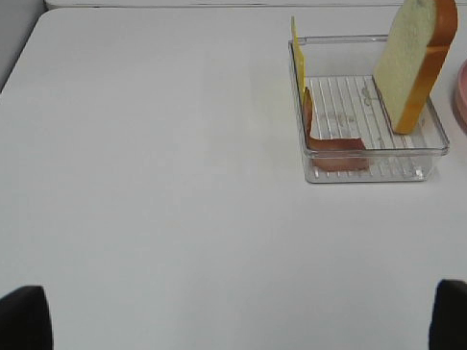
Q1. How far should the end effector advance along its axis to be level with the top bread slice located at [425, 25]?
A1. 37.1 centimetres.

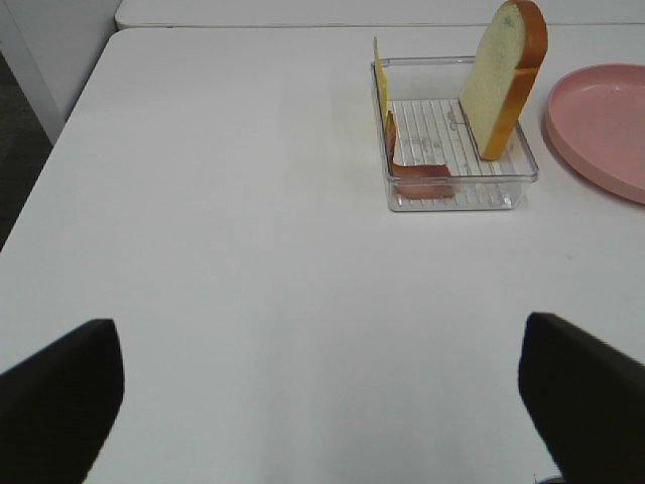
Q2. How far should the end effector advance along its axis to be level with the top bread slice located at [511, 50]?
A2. 37.3 centimetres.

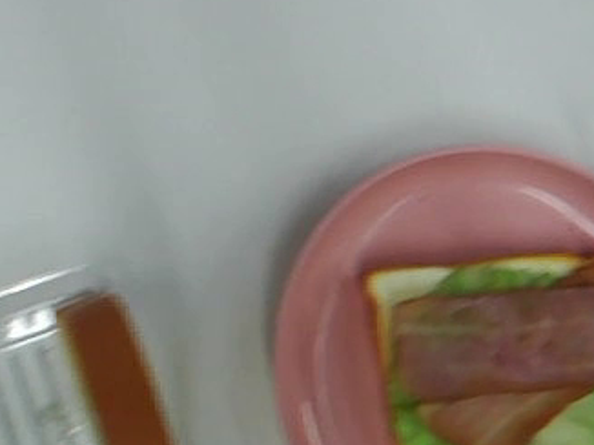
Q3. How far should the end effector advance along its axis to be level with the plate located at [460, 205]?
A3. 29.2 centimetres.

